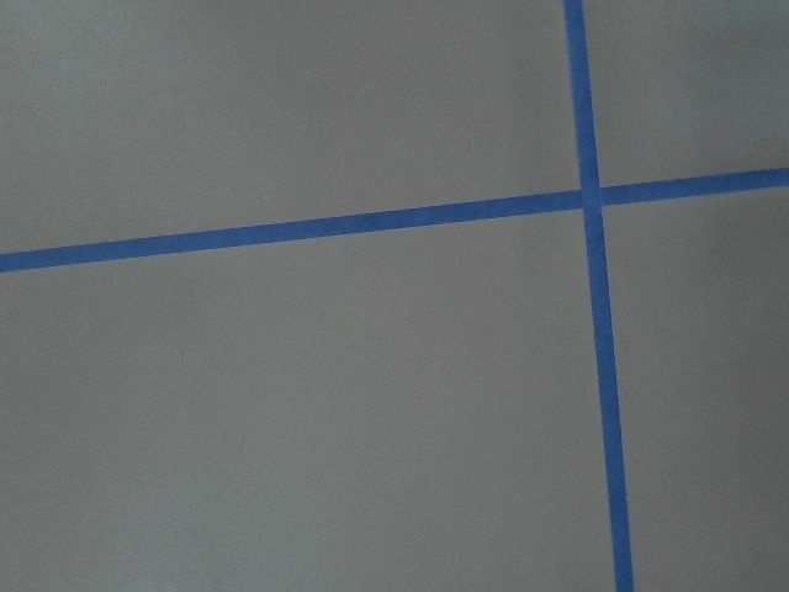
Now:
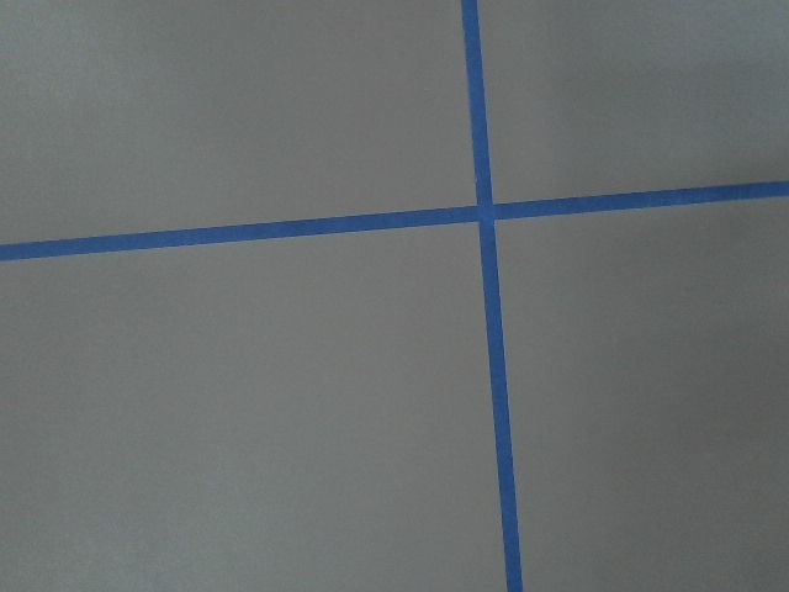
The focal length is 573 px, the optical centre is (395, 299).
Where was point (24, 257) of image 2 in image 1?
[68, 259]
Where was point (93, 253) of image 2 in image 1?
[140, 256]
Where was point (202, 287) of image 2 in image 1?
[255, 293]
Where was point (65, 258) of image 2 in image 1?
[112, 261]
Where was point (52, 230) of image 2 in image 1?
[97, 231]
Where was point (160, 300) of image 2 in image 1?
[211, 306]
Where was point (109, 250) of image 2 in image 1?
[156, 253]
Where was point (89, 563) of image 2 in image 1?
out of view
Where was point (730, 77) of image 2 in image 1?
out of view
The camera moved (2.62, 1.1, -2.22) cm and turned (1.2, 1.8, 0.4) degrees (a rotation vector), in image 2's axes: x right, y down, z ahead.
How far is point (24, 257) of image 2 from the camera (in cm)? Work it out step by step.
In image 1: (68, 259)
Lens distortion: small
Without the rotation = (68, 259) rotated by (-1.2, -1.8, -0.4) degrees = (44, 273)
Parallax in x = 44 − 24 = 20 px
Pixels from centre = 44 − 395 = -351 px
Depth = (focal length × move right − pixels from centre × move ahead) / parallax = (573 × 2.62 − (-351) × (-2.22)) / 20 = (1501.26 − 779.22) / 20 = 722.04 / 20 = 36.1 cm
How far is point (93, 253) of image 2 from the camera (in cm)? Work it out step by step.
In image 1: (140, 256)
Lens distortion: small
Without the rotation = (140, 256) rotated by (-1.2, -1.8, -0.4) degrees = (118, 269)
Parallax in x = 118 − 93 = 25 px
Pixels from centre = 118 − 395 = -277 px
Depth = (focal length × move right − pixels from centre × move ahead) / parallax = (573 × 2.62 − (-277) × (-2.22)) / 25 = (1501.26 − 614.94) / 25 = 886.32 / 25 = 35.5 cm
